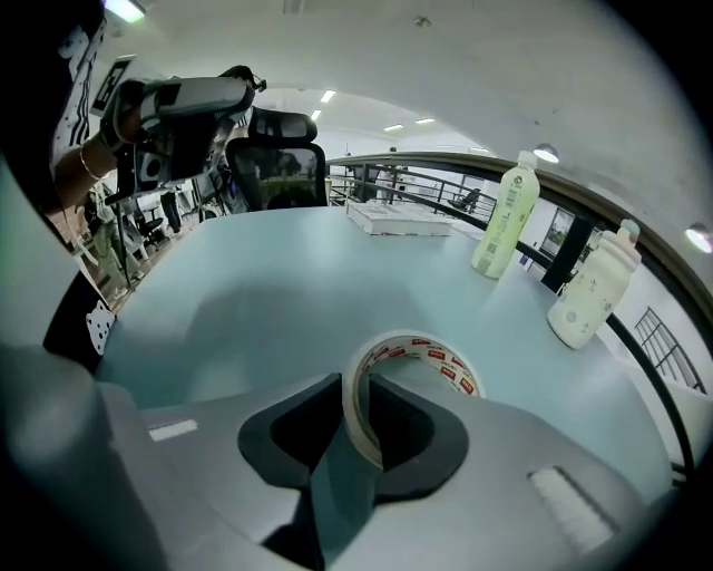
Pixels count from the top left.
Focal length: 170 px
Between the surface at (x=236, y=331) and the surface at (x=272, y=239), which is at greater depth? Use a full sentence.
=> Of the surface at (x=236, y=331) and the surface at (x=272, y=239), the more remote from the camera is the surface at (x=272, y=239).
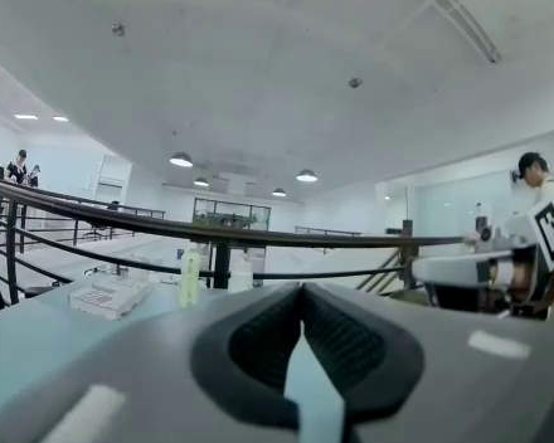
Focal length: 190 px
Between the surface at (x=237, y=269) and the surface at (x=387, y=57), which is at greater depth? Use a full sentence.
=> Of the surface at (x=237, y=269) and the surface at (x=387, y=57), the more remote from the camera is the surface at (x=387, y=57).
